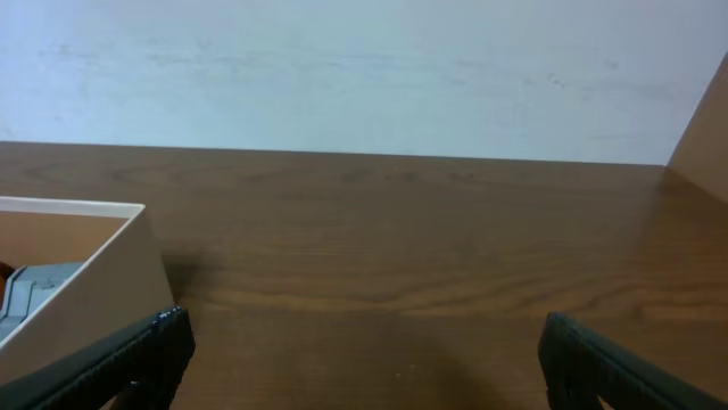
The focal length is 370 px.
distance between the spot at (x=112, y=242) and the spot at (x=356, y=71) (millimetres): 405
lens-to-spot at (x=479, y=256) distance (millimetres): 394
closer one (the spot at (x=112, y=242), the spot at (x=356, y=71)): spot at (x=112, y=242)
camera range to the spot at (x=578, y=125) (millimetres): 590
the spot at (x=437, y=252) z-depth (millimetres): 399
